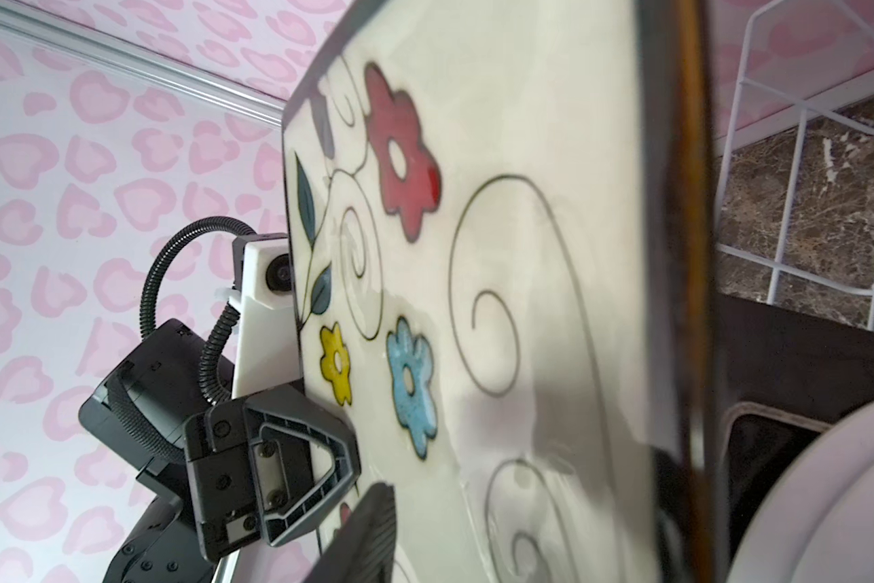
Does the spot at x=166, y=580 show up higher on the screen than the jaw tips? No.
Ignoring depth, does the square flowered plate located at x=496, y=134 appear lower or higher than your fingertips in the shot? Higher.
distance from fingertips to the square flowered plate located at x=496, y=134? Around 0.071 metres.
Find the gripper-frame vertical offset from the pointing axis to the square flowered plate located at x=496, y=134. 0.070 metres up.
